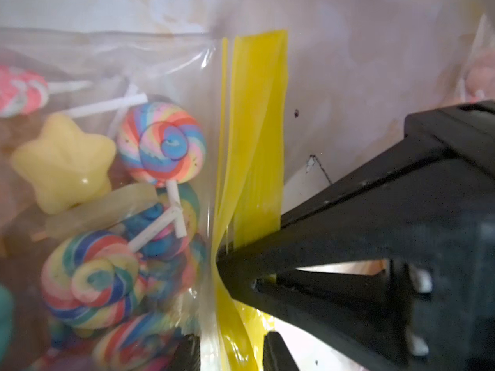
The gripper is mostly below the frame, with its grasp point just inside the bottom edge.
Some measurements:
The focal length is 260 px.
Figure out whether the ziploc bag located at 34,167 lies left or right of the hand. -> left
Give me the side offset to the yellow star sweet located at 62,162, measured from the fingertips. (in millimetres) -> left: 42
